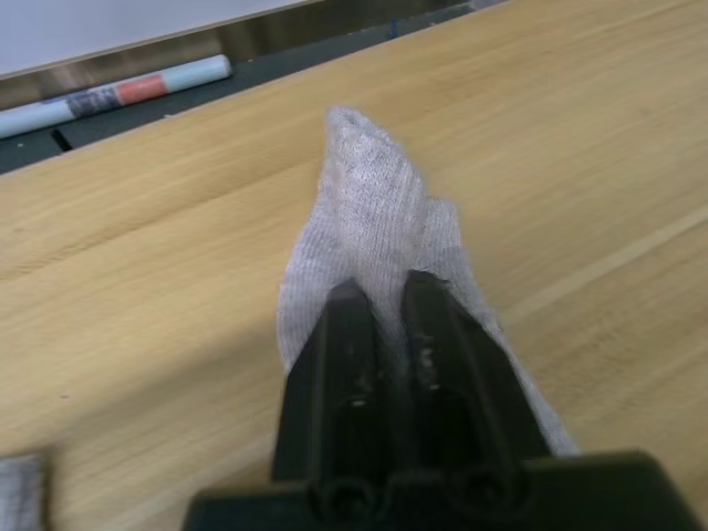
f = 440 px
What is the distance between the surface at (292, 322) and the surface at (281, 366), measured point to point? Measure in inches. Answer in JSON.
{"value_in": 0.7}

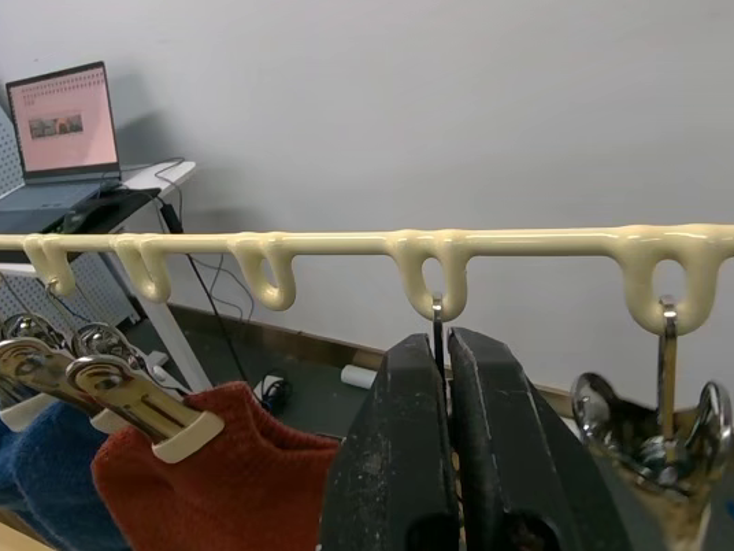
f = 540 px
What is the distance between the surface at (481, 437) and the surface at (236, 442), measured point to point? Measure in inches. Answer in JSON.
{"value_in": 3.8}

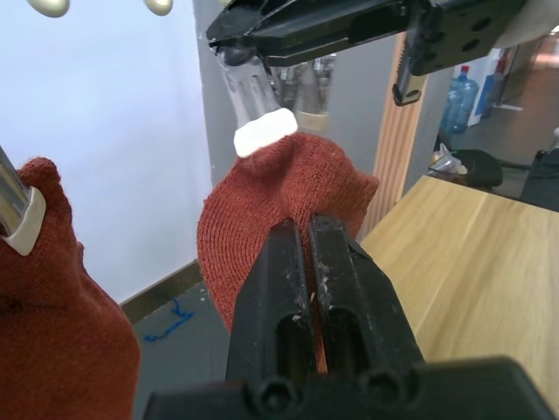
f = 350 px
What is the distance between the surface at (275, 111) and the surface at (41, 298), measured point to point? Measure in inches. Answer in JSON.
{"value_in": 4.4}

